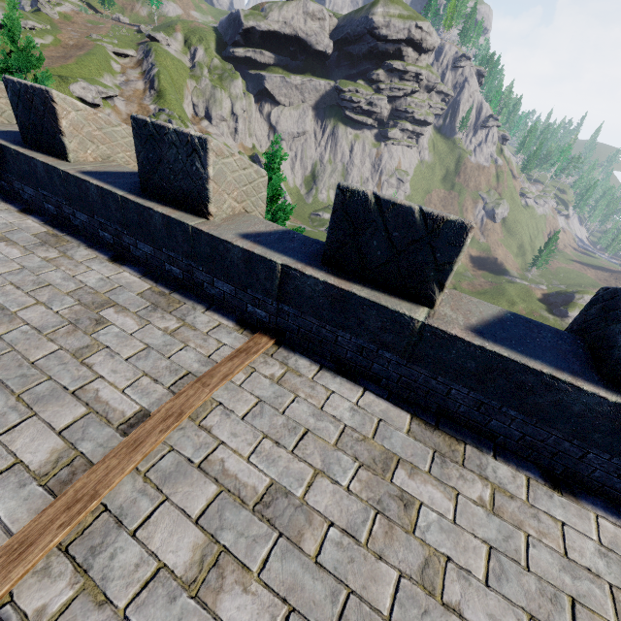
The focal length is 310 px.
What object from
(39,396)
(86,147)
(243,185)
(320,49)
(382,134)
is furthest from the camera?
(382,134)

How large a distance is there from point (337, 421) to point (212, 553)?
1496mm

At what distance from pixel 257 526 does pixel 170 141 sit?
419 centimetres

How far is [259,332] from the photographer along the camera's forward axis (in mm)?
3990

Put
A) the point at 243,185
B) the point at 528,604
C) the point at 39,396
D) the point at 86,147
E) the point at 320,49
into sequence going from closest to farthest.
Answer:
the point at 528,604 < the point at 39,396 < the point at 243,185 < the point at 86,147 < the point at 320,49

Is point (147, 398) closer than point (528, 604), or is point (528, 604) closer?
point (528, 604)

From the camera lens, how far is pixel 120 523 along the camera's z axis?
2207 mm

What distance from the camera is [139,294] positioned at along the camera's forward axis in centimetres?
432

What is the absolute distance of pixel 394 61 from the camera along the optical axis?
69250 mm

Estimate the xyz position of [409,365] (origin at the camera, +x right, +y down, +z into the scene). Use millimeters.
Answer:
(1058, 583, 3303)

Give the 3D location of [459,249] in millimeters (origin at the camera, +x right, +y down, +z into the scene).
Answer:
(1350, -550, 2814)

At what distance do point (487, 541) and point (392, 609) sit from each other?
3.24ft

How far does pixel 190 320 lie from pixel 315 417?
6.77 feet

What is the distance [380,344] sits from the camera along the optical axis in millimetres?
3354

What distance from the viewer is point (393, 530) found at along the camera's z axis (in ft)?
8.06

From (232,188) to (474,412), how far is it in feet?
13.0

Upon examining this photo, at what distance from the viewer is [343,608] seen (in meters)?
2.04

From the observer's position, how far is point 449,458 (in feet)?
10.0

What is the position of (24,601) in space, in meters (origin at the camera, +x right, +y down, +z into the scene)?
(-1.68, 1.71, 1.83)

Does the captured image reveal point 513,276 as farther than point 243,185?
Yes

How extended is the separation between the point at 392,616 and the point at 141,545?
1.74 meters

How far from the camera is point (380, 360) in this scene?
3457 mm

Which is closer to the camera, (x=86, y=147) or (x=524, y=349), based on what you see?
(x=524, y=349)
